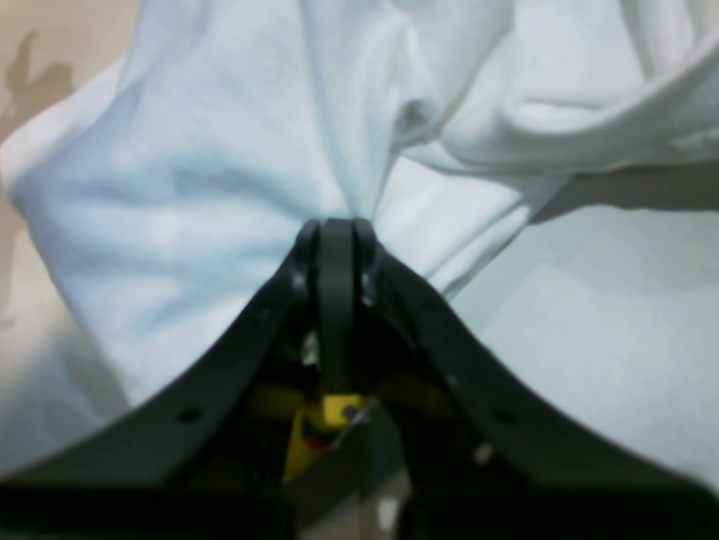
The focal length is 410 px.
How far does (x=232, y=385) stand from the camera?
0.209 ft

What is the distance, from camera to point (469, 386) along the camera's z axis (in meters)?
0.062

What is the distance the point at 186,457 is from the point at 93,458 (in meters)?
0.011

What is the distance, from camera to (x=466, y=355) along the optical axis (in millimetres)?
69

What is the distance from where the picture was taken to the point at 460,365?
0.066 m

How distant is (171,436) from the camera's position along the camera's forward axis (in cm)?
5.3

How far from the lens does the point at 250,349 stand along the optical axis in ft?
0.235

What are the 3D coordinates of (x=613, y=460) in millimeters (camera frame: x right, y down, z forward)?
(31, 23, 49)

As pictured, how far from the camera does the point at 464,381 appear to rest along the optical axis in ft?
0.206

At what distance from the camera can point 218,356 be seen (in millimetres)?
70

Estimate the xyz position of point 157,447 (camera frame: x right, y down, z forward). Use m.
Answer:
(-0.025, 0.022, 0.052)

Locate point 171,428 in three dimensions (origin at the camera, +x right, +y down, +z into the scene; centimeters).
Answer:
(-2.5, 2.1, 5.5)

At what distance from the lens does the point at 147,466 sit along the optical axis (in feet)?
0.159
